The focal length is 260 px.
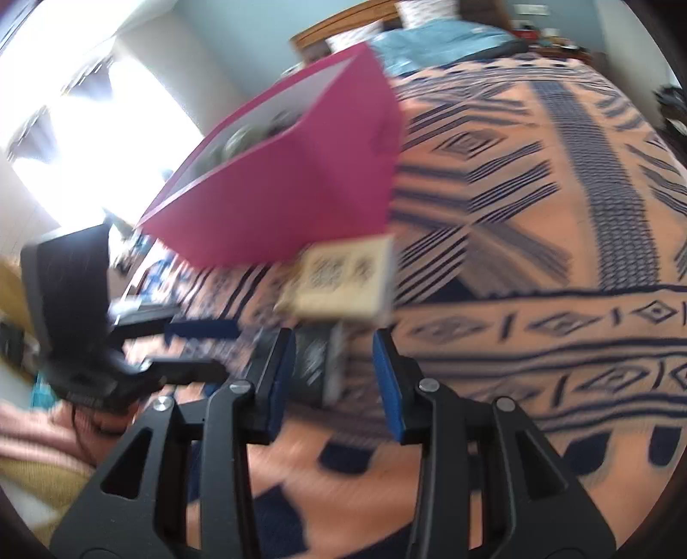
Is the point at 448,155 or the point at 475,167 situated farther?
the point at 448,155

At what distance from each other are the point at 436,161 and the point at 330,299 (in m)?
0.15

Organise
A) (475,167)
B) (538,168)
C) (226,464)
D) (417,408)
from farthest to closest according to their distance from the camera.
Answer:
1. (475,167)
2. (538,168)
3. (417,408)
4. (226,464)

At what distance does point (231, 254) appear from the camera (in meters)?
0.25

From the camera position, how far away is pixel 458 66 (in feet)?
1.07

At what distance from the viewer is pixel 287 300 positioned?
0.17m

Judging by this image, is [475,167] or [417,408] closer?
[417,408]

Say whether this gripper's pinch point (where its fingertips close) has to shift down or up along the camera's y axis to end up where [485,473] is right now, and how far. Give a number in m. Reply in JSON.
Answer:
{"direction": "down", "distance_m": 0.022}

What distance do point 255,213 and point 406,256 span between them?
0.353 feet

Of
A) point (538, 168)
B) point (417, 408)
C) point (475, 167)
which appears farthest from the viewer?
point (475, 167)

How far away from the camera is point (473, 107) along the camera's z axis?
0.737ft

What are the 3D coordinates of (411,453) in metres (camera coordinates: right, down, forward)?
(0.038, 0.089, 0.101)

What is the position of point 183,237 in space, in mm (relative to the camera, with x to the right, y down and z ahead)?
(-156, -34, 244)

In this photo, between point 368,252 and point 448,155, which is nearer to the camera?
point 368,252

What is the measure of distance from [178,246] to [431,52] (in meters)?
1.40

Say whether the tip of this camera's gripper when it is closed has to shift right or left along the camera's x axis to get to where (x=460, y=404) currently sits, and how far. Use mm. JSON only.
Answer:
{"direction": "right", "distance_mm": 36}

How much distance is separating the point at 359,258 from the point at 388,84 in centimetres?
22.3

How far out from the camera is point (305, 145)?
11.7 centimetres

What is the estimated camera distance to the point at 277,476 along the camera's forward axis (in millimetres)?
122

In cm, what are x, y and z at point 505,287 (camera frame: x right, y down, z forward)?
(9.5, 1.0, 12.3)

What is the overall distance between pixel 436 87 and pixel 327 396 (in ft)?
1.32

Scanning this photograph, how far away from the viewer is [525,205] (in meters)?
0.14

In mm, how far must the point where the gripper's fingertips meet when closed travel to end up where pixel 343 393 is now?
36

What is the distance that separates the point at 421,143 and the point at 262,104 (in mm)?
247

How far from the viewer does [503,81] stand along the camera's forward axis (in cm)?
22.9

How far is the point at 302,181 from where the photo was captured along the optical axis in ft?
0.46

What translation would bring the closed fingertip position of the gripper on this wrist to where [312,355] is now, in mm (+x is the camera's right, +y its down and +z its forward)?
(-13, 12, 15)
